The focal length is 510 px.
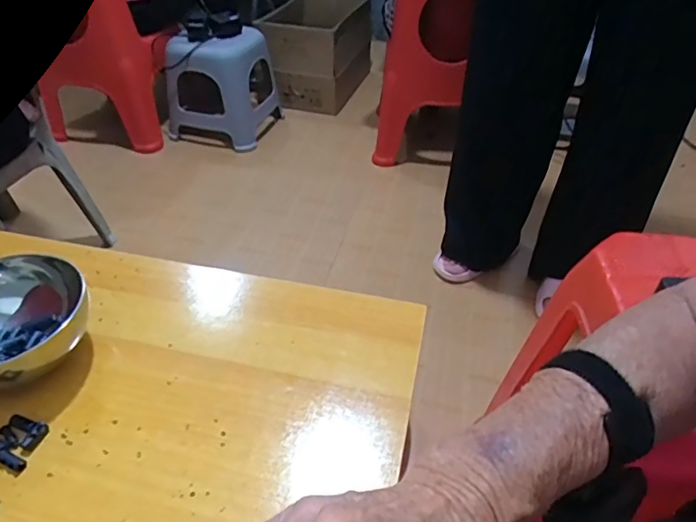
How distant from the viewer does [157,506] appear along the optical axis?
0.31 meters

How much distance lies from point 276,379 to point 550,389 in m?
0.19

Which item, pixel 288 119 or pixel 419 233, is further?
pixel 288 119

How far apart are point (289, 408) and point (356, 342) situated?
7.7 cm

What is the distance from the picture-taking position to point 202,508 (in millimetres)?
308

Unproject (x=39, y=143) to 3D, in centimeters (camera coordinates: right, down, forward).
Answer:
(-61.6, -23.5, 101.7)

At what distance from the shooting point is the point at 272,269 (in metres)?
1.27

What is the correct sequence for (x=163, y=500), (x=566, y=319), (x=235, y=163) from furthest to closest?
(x=235, y=163), (x=566, y=319), (x=163, y=500)

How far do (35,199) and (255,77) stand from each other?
0.75 m

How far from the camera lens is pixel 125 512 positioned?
0.30m

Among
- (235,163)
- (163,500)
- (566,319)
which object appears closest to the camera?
(163,500)

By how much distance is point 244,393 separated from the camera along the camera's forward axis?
0.37 meters

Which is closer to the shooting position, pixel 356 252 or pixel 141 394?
pixel 141 394

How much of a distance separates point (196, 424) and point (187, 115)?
1406 mm

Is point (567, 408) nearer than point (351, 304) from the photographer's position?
Yes

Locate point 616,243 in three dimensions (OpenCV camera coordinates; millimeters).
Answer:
(289, -19, 547)

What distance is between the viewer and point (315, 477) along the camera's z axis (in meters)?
0.32

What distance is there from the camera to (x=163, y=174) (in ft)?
4.81

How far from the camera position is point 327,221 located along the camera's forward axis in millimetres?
1420

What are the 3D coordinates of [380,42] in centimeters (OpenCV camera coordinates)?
(12.5, -83.6, 195.0)

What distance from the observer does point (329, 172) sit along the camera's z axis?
1549 millimetres

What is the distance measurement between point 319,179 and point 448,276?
0.55m

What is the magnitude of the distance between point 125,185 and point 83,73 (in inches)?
13.09
